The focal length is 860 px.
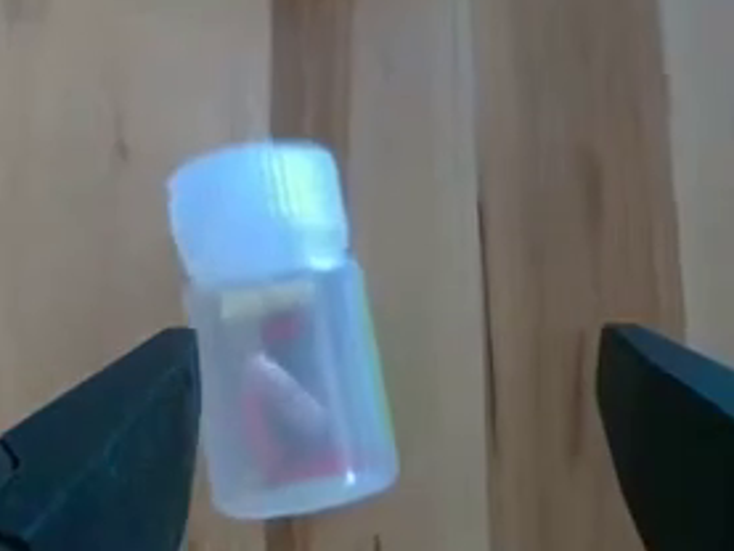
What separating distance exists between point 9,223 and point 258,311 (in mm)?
61

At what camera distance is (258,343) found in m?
0.15

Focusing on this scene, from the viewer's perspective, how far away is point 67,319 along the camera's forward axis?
6.73 inches

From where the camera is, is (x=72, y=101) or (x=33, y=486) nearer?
(x=33, y=486)

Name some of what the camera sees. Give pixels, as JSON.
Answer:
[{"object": "clear bottle", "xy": [279, 343]}]

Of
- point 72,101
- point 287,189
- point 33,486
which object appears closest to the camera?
point 33,486

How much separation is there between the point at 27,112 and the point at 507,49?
0.339 feet

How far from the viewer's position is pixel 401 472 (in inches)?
6.91

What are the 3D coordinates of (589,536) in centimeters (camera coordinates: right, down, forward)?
(4.5, 5.2, 17.9)

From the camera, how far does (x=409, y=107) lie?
7.22 inches

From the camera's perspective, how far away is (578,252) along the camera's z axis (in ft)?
0.61

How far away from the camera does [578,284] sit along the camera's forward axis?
18.4 centimetres

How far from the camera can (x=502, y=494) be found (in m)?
0.18

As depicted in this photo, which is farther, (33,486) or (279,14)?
(279,14)

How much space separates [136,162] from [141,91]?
15 mm

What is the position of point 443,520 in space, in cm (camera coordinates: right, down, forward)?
(1.5, 4.8, 17.6)

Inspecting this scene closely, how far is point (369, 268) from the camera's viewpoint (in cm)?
17.9
